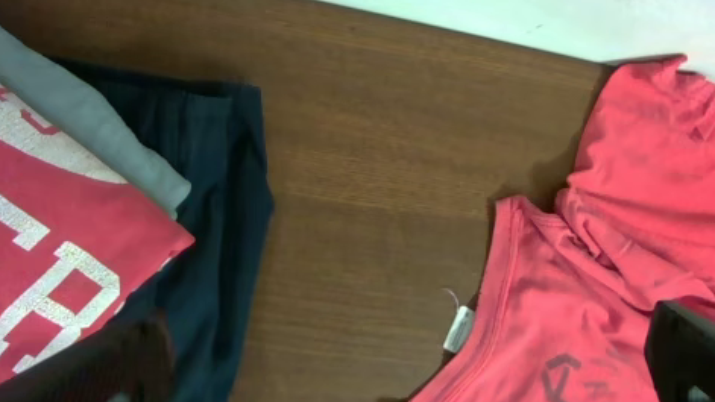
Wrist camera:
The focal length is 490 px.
[request] How big is the gap between the gripper tips and the white tag, in inches? Use a full sentence.
[reply] The gap between the jaw tips and the white tag is about 10.7 inches.
[request] Give the depth of the thin grey garment at 55,93 relative to the camera. (Unit: inches) Use a full sentence.
[reply] The camera depth at the thin grey garment at 55,93 is 9.7 inches.
[request] What distance lies between the dark navy garment at 193,122 and the tips of the gripper, in inches? Use a full sentence.
[reply] Right now, the dark navy garment at 193,122 is 9.3 inches from the gripper tips.
[request] From the wrist camera view, is the thin grey garment at 55,93 on the gripper's left side?
[reply] Yes
